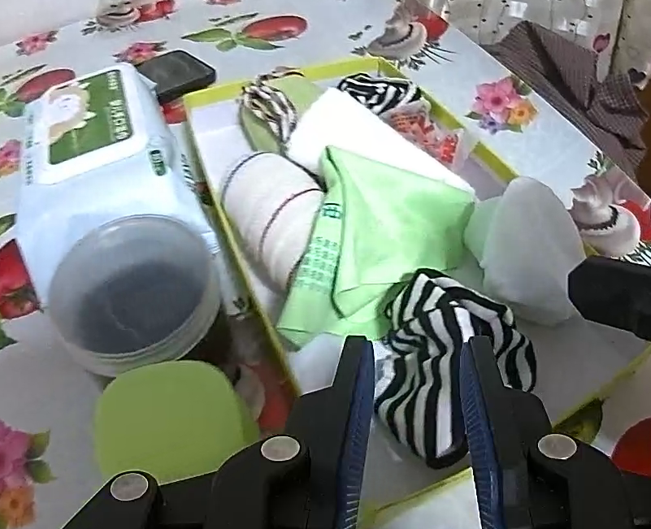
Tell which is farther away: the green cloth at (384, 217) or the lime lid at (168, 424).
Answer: the green cloth
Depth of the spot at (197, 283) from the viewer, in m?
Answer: 0.183 m
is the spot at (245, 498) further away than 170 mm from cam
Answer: no
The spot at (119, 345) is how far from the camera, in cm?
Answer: 16.5 cm
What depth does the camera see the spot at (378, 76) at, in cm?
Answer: 35.5 cm
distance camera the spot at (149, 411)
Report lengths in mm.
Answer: 143 mm
